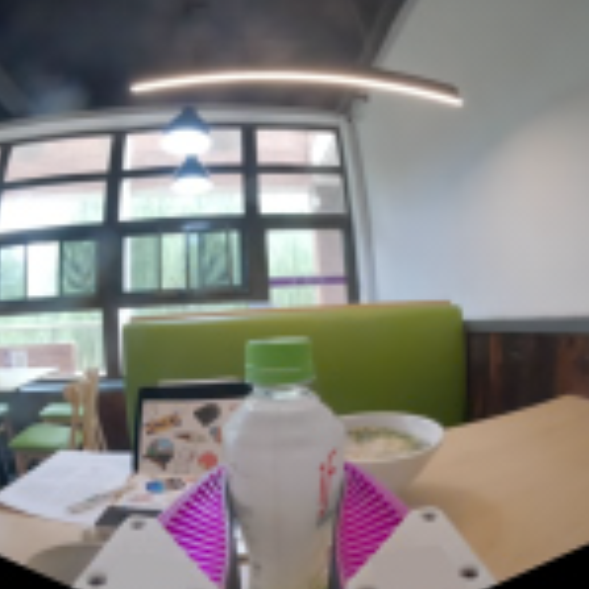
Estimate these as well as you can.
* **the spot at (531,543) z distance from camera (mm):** 215
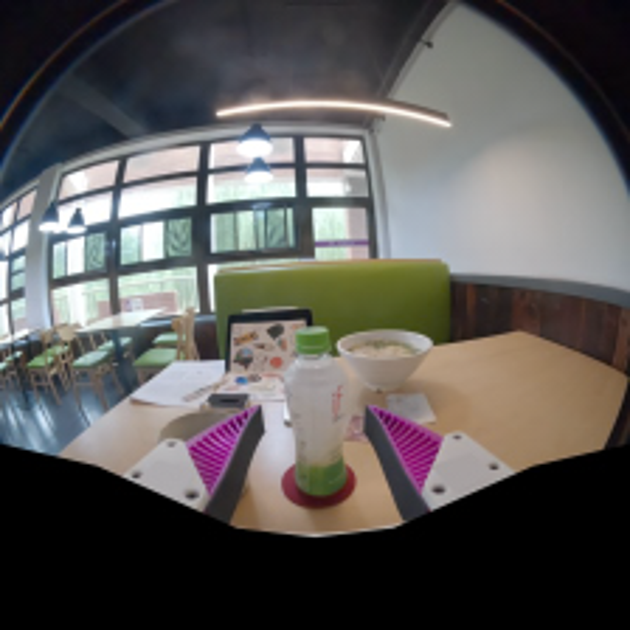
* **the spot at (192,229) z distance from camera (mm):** 2633
